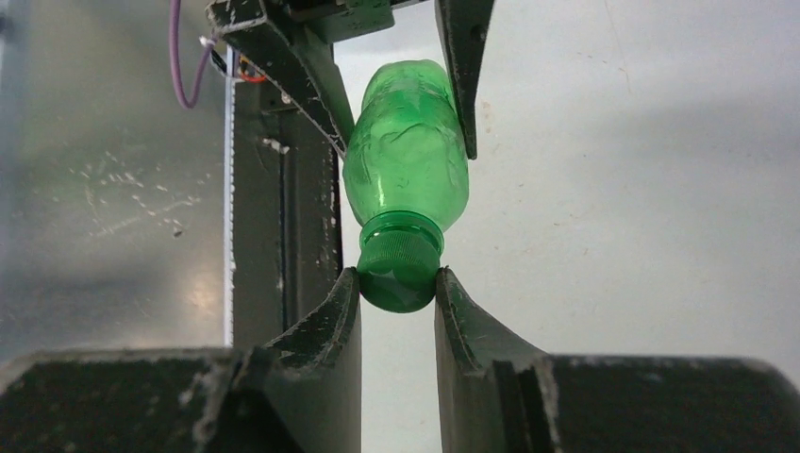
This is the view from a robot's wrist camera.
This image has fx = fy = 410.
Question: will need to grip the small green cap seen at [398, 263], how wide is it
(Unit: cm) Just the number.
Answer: 2.6

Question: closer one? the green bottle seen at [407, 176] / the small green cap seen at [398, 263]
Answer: small green cap

